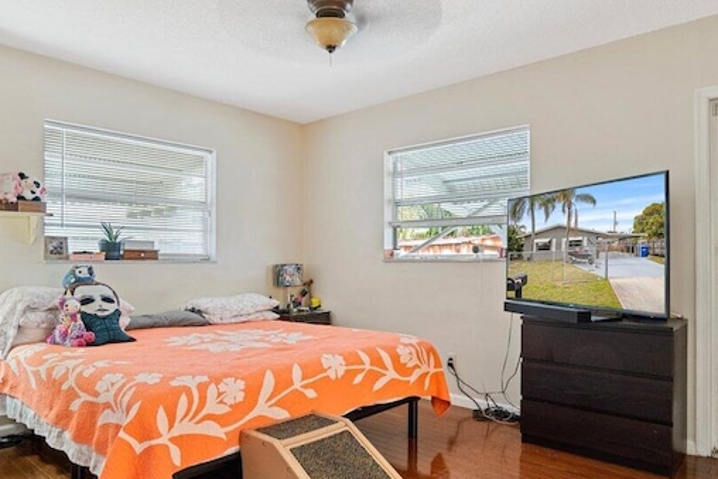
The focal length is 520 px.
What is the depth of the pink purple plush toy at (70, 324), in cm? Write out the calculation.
Edges: (70, 295), (70, 347)
Real span ≈ 28.1 cm
Apparent span = 347 − 295 = 52 px
Depth = focal length × real span ÷ apparent span = 520 × 28.1 ÷ 52 = 281.0 cm
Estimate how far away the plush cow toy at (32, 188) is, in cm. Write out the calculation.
Edges: (24, 172), (24, 200)
Real span ≈ 17.5 cm
Apparent span = 200 − 172 = 28 px
Depth = focal length × real span ÷ apparent span = 520 × 17.5 ÷ 28 = 325.0 cm
